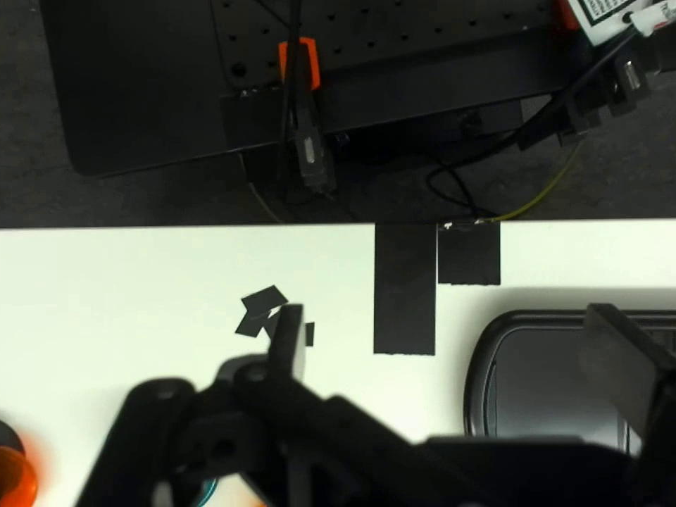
nearer to lens (point column 112, row 345 / point column 460, row 167): point column 112, row 345
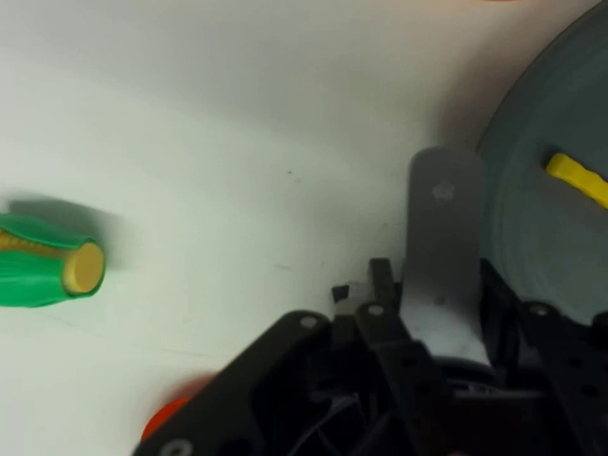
nearer to lens (point column 263, row 102 / point column 550, row 364): point column 550, row 364
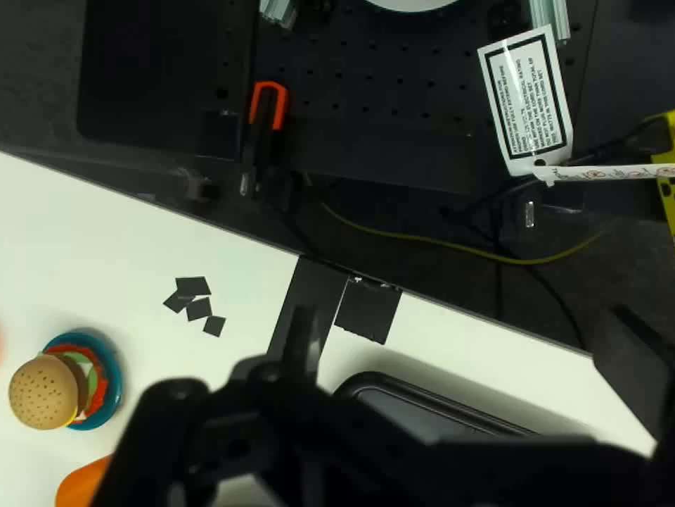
nearer to lens (point column 219, row 405 / point column 380, row 329): point column 219, row 405
